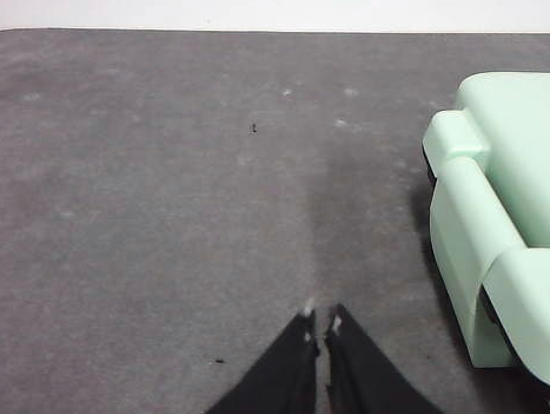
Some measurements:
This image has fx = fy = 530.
(1) Would you say the surface at [193, 304] is behind the surface at [72, 117], depth-wise, from the camera's view?
Solution: No.
(2) what's the gap in depth from the surface at [59, 348] to the surface at [84, 263]
A rough figure will do.
Solution: 0.05 m.
(3) Which one is closer up, the surface at [24, 48] or the surface at [184, 353]?
Solution: The surface at [184, 353].
(4) Compute the norm of the vector from the surface at [72, 117] to the surface at [59, 348]. A rough figure will do.
Solution: 0.26 m.
(5) Length of the straight line joining the surface at [184, 353] and the surface at [84, 263]? A rough figure will do.
Solution: 0.09 m.
(6) how far is it the surface at [323, 322] to the surface at [193, 304]
A rough figure will do.
Solution: 0.07 m.
